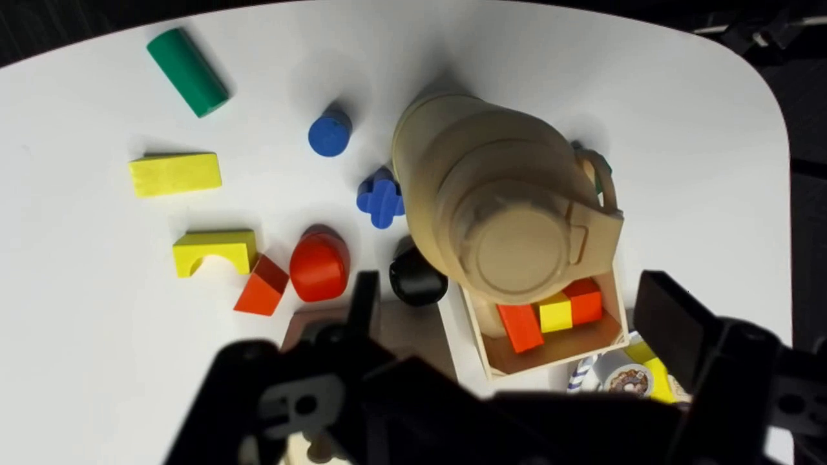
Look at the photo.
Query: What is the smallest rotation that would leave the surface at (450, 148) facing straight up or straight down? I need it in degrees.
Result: 76
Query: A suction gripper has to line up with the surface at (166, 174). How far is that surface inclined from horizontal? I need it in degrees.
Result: 17
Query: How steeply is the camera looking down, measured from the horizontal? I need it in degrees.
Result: 71
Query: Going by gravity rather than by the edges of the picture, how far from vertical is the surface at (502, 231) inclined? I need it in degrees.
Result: 88
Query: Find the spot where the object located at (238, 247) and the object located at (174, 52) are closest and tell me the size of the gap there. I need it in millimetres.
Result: 103
